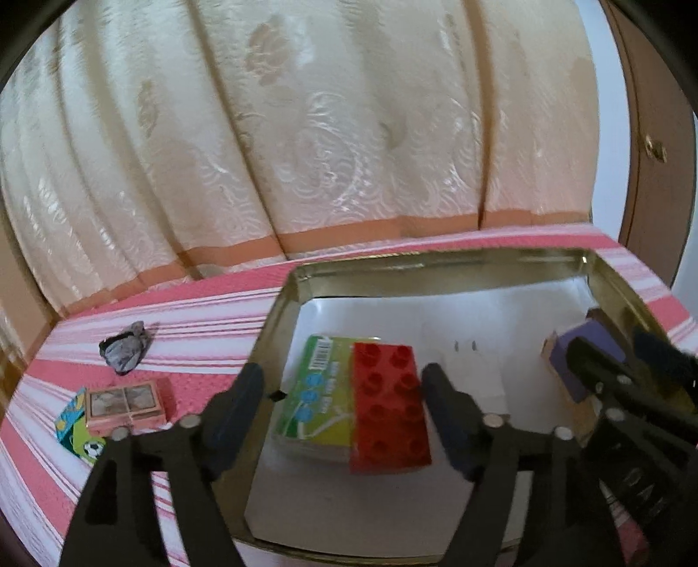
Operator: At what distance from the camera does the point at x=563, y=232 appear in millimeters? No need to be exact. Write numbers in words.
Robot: Two hundred ninety-nine millimetres
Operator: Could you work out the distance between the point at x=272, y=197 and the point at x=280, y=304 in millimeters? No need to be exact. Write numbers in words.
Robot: One hundred seventy-five millimetres
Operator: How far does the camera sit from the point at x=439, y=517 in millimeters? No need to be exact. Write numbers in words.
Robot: Ninety-three millimetres
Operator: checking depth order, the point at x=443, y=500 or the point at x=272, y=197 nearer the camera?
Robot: The point at x=443, y=500
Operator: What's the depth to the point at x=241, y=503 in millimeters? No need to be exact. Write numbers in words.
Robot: One hundred one millimetres
